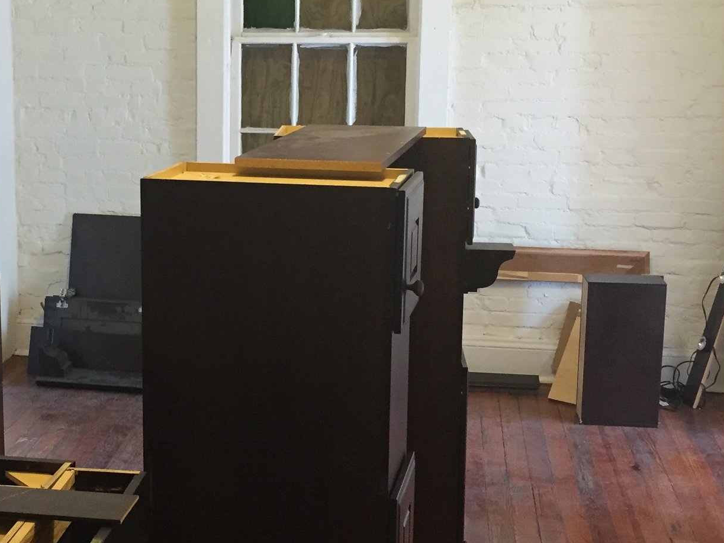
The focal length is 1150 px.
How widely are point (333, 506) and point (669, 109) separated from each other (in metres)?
3.56

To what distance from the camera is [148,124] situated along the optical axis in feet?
17.9

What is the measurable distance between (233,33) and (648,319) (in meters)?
2.26

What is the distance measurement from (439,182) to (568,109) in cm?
240

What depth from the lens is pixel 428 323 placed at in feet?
10.6

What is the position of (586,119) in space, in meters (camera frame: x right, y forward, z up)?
(1.01, 5.36, 0.69)

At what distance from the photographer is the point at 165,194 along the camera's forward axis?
2150 mm

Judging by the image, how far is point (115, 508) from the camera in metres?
1.79

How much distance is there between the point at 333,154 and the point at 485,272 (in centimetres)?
97

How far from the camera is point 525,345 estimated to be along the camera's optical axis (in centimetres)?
559

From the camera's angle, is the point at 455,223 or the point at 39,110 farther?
the point at 39,110

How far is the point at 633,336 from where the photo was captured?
16.4ft

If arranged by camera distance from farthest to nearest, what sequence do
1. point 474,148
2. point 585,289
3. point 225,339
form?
point 585,289, point 474,148, point 225,339

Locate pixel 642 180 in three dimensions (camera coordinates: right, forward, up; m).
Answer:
(1.26, 5.40, 0.41)

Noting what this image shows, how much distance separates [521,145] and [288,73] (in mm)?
1138

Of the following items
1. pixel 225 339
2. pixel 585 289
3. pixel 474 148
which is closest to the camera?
pixel 225 339

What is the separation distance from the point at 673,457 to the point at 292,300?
295 centimetres

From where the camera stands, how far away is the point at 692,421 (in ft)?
16.9

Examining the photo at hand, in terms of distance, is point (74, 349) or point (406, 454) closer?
point (406, 454)

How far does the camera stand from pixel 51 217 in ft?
18.2

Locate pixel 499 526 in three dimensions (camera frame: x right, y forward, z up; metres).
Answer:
(0.46, 4.00, -0.86)

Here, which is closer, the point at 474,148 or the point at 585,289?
the point at 474,148

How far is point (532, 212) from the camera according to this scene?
17.8 ft
